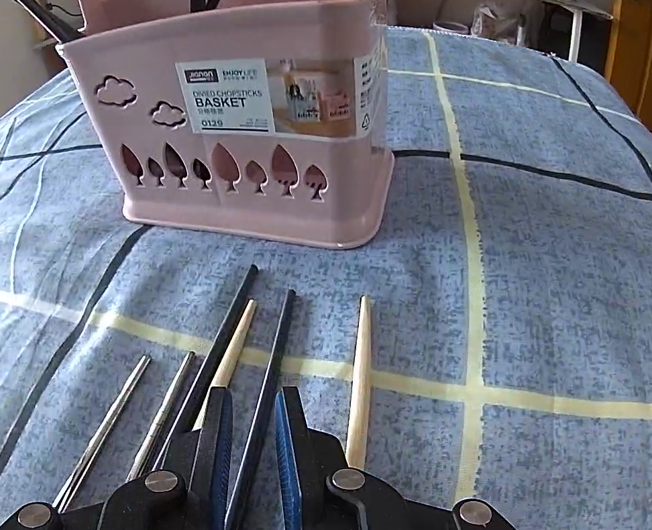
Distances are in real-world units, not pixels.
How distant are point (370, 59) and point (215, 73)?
5.9 cm

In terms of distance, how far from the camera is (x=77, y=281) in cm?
17.9

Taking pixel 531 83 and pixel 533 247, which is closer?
pixel 533 247

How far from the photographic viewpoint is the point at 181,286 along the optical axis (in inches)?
6.92

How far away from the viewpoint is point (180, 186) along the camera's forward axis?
0.196 meters

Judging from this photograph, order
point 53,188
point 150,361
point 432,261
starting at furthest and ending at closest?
point 53,188
point 432,261
point 150,361

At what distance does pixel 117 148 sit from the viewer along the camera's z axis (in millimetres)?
184

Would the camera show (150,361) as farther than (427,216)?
No

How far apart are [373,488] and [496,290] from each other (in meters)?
0.115

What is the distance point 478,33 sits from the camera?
1172mm

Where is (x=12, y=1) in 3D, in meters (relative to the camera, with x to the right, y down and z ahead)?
(-0.980, -0.942, 0.873)

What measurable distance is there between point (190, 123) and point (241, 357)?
0.101 meters

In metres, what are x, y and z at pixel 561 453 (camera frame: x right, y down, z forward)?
(0.085, 0.061, 0.115)

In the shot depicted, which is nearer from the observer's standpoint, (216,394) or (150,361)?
(216,394)

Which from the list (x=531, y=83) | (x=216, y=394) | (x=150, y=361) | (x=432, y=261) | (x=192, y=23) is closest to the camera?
(x=216, y=394)

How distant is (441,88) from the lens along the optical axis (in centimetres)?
31.5

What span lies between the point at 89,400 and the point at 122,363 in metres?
0.021

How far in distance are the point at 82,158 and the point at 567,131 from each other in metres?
0.374

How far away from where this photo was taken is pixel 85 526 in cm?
5.9

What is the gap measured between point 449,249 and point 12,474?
0.685ft

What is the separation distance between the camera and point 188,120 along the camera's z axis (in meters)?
0.163

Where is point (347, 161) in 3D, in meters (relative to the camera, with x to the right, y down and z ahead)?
(0.009, -0.042, 0.164)

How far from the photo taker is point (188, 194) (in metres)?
0.197
